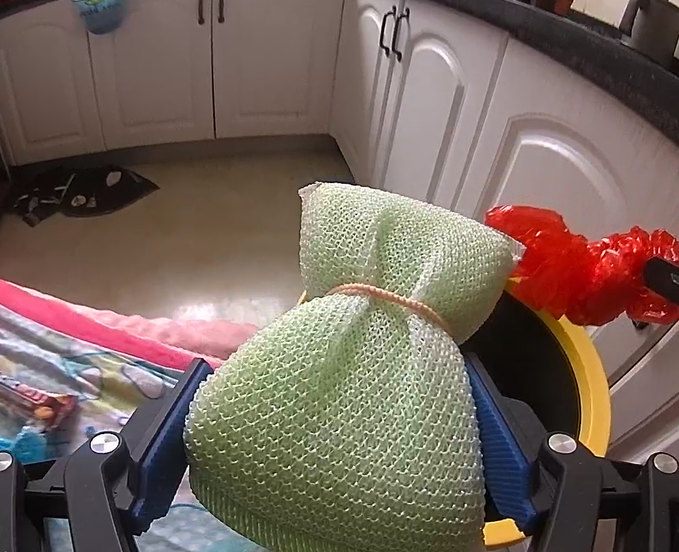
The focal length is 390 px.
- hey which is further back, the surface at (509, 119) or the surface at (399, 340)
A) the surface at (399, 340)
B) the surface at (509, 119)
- B
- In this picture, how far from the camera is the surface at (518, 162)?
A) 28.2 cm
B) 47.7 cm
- B
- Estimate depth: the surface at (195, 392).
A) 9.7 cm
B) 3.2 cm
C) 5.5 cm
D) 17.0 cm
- A
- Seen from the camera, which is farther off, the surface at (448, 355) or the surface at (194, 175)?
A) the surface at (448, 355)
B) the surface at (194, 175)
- B
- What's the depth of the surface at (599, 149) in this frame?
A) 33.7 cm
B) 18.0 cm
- A
